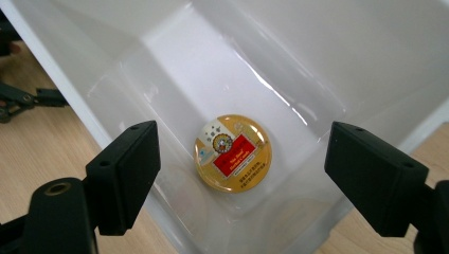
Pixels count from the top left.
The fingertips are 12.1 centimetres off the work surface.
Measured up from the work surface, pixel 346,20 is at 7.2 centimetres.
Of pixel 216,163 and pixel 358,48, pixel 358,48 is higher.
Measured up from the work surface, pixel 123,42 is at 2.0 centimetres.
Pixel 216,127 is 2.2 centimetres above the work surface.
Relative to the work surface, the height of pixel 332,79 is 0.0 centimetres.
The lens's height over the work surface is 23.3 centimetres.
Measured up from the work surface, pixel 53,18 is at 9.4 centimetres.
